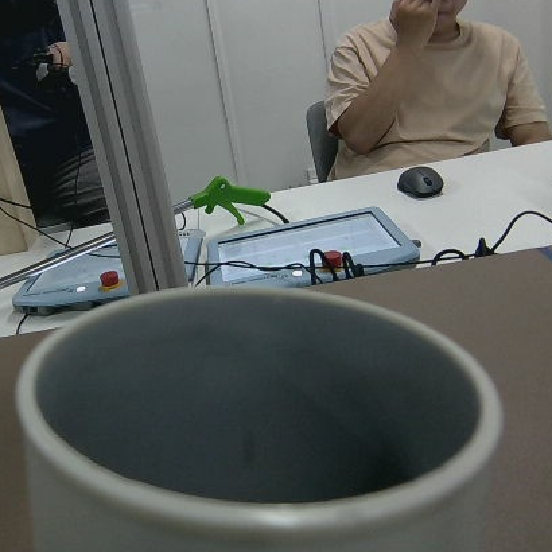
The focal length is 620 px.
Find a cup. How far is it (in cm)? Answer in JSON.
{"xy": [218, 420], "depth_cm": 15.5}
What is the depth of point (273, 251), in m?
0.981
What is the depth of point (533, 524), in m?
0.347
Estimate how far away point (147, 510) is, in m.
0.088
